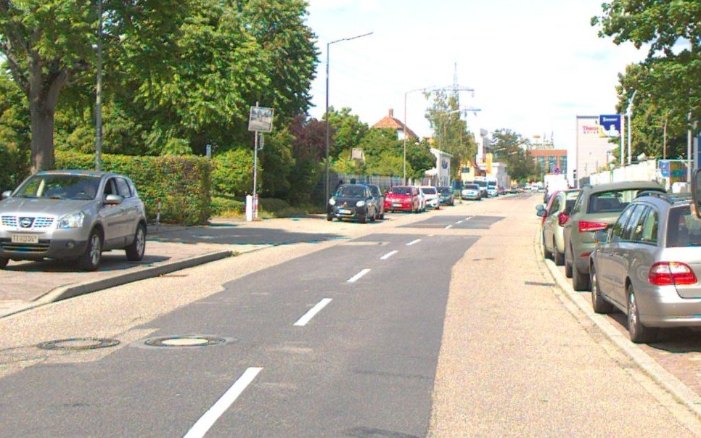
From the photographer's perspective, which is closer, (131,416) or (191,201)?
(131,416)

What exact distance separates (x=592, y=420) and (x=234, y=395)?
263cm

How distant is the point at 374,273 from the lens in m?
20.8

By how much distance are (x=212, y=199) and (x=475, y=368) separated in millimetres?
38308

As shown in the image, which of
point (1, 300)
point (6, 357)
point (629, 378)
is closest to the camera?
point (629, 378)

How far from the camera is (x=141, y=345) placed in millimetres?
11423

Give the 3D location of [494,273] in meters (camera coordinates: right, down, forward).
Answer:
(2.67, 0.96, 21.66)

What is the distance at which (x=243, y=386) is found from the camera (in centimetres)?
907

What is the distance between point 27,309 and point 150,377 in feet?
19.5

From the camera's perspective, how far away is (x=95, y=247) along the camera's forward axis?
19306 mm

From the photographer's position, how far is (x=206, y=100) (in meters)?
48.2

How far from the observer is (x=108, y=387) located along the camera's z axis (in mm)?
9053

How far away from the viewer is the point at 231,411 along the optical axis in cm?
807

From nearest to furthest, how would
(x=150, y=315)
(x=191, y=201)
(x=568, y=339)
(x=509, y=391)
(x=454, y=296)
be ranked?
(x=509, y=391), (x=568, y=339), (x=150, y=315), (x=454, y=296), (x=191, y=201)

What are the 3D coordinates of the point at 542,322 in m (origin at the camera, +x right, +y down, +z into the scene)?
(2.30, 1.17, 13.98)

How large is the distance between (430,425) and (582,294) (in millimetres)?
10447

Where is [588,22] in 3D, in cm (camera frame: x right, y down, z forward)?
(569, -448, 2772)

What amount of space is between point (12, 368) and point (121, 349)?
1254 millimetres

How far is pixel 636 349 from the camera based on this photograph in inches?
453

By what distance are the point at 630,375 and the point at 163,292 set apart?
9.06 meters

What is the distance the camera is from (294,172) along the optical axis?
57.7m

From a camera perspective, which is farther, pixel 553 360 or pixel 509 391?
pixel 553 360

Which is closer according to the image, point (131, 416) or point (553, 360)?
point (131, 416)
